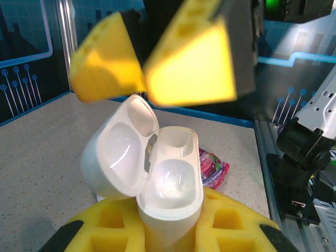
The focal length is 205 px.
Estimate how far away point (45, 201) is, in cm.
36.9
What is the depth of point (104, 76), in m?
0.125
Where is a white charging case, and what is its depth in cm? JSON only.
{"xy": [170, 178], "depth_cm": 6.9}
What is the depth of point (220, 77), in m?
0.084
